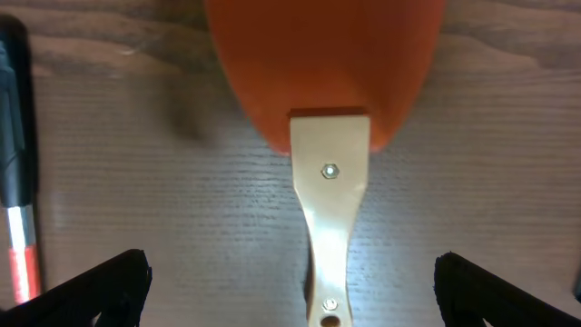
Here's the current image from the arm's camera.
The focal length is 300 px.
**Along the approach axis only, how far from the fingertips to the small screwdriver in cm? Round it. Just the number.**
5

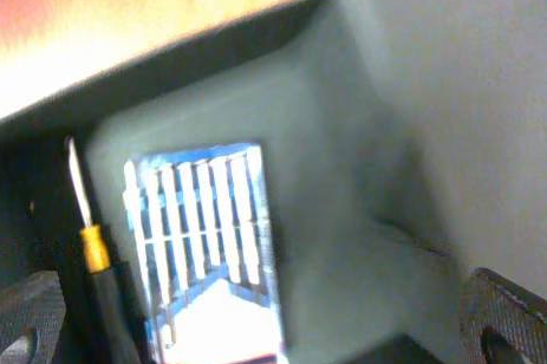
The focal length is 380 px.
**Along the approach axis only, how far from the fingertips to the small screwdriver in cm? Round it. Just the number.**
8

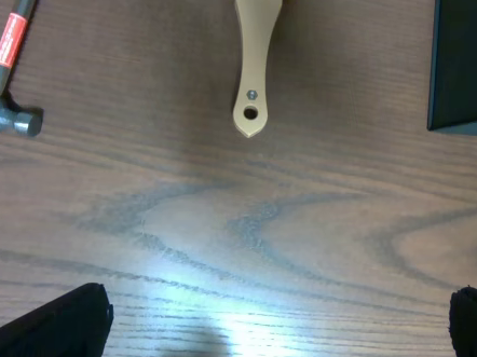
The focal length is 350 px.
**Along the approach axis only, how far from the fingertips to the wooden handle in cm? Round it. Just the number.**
17

